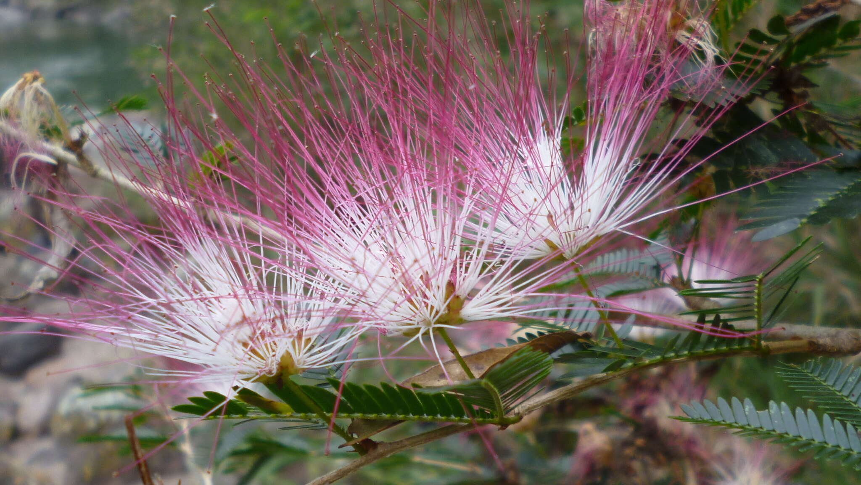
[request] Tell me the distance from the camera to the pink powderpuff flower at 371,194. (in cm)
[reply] about 7.9 centimeters
